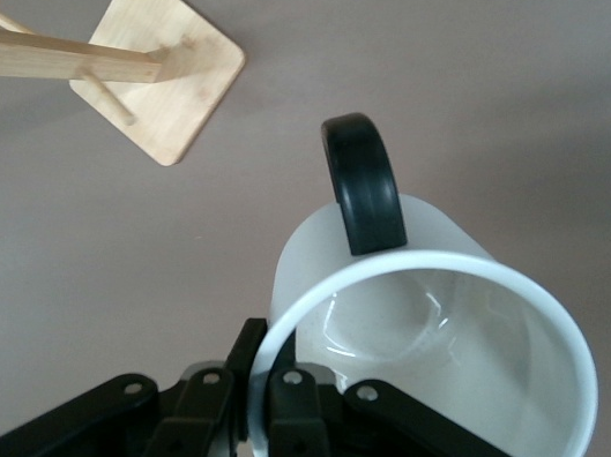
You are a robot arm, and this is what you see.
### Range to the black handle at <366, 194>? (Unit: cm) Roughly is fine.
Looks like 12 cm.

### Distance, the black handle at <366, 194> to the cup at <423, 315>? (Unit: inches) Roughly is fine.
It's about 4 in.

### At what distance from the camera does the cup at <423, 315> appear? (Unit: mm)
197 mm or so.

